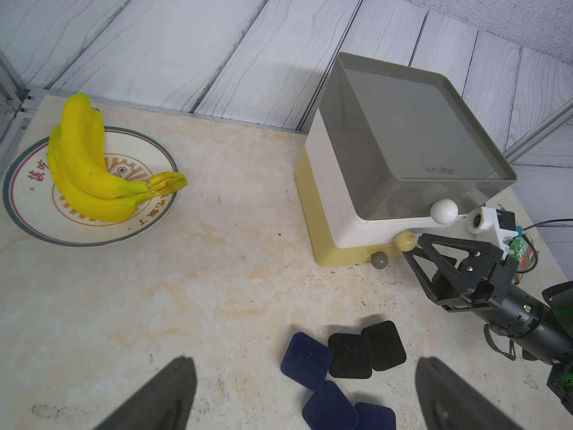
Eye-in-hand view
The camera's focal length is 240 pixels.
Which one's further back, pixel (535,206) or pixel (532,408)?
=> pixel (535,206)
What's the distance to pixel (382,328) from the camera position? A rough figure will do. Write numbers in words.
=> thirty-five centimetres
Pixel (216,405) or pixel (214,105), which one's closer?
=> pixel (216,405)
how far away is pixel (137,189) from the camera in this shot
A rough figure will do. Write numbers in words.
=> thirty-two centimetres
